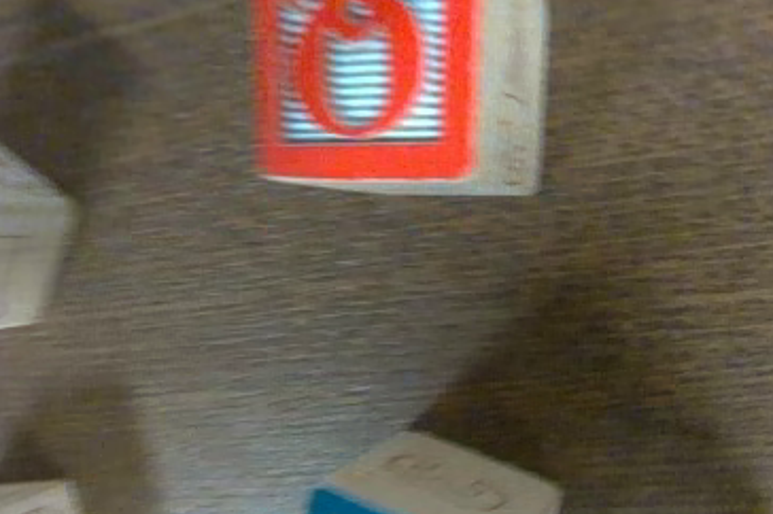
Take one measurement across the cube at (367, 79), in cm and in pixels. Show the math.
True span ≈ 4.2 cm
Edges: (258, 79), (544, 79)
Span in pixels = 544 − 258 = 286 px
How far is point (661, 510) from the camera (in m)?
0.111
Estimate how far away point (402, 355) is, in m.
0.123
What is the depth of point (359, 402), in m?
0.127
